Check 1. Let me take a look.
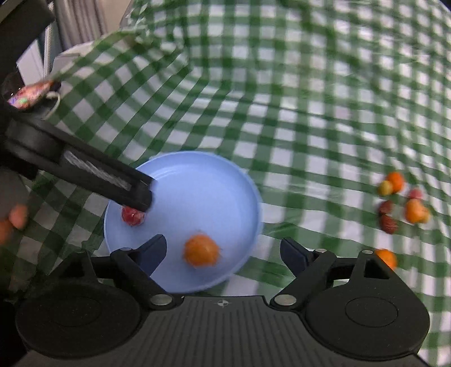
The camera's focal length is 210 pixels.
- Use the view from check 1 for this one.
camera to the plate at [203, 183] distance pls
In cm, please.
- 29.4cm
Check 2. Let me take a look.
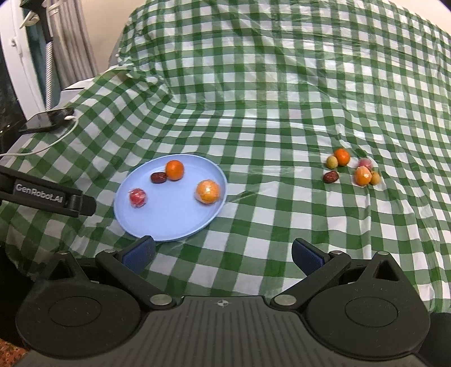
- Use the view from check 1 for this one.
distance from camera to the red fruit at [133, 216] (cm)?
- 24.5cm
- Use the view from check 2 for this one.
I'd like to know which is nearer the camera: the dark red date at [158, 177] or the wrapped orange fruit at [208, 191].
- the wrapped orange fruit
